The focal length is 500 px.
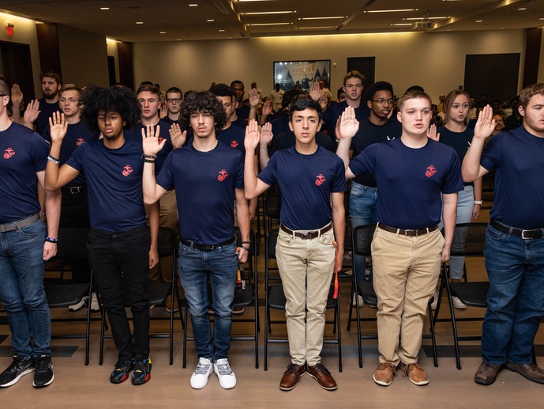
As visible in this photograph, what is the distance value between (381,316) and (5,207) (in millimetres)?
2461

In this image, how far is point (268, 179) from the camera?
3078mm

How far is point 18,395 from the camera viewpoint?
10.4 feet

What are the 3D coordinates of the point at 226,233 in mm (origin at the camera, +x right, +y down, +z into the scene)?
(-284, 180, 3104)

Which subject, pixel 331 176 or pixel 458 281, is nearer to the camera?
pixel 331 176

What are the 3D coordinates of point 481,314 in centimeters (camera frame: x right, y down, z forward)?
(178, 94, 436)

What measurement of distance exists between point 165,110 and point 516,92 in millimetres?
14799

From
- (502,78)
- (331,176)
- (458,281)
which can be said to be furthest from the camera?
(502,78)

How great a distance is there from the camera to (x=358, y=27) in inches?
641

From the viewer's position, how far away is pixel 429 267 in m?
3.10

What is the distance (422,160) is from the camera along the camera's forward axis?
118 inches

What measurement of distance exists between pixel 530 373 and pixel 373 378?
1.01m

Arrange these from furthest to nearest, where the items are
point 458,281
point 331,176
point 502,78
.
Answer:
point 502,78, point 458,281, point 331,176

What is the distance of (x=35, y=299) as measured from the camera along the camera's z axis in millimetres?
3264

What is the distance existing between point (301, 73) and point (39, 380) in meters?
16.8

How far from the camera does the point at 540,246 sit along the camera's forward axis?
10.1ft

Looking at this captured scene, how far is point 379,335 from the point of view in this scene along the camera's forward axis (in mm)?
3330

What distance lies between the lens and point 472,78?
18.5m

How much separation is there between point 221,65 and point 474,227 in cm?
1628

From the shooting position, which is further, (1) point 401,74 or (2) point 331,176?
(1) point 401,74

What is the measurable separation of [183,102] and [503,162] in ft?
6.52

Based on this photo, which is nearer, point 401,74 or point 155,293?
point 155,293

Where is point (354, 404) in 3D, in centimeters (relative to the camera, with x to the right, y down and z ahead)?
(50, 121, 308)
